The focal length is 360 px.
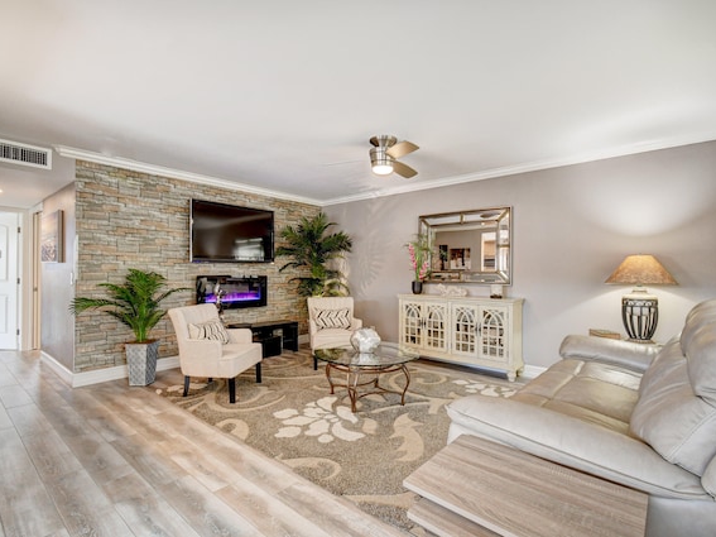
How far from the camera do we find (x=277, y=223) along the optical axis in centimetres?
581

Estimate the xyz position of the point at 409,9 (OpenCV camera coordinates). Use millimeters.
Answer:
(249, -1245, 1742)

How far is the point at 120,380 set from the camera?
13.1ft

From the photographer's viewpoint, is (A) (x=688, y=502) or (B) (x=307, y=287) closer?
(A) (x=688, y=502)

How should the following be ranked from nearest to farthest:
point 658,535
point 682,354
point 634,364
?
point 658,535 → point 682,354 → point 634,364

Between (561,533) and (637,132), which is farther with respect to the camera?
(637,132)

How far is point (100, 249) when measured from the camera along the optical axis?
13.0 ft

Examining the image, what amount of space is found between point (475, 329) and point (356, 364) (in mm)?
1852

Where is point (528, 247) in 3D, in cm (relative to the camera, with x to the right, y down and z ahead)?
(204, -26, 432)

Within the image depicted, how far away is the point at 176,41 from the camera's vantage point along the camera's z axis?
1.99m

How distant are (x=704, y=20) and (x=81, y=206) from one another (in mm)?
5132

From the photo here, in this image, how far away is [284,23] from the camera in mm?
1851

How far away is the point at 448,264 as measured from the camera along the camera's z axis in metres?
4.95

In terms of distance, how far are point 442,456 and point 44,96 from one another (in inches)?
135

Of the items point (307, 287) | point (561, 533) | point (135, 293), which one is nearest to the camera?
point (561, 533)

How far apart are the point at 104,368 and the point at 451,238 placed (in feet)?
14.6

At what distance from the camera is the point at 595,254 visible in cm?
385

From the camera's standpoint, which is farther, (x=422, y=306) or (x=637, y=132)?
(x=422, y=306)

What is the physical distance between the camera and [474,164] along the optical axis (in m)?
4.26

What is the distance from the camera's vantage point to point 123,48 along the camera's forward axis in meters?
2.05

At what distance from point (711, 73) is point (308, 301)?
14.2ft

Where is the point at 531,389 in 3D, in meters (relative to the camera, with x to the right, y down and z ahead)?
(1.08, 0.75, 2.25)

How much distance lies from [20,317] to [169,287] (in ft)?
9.62
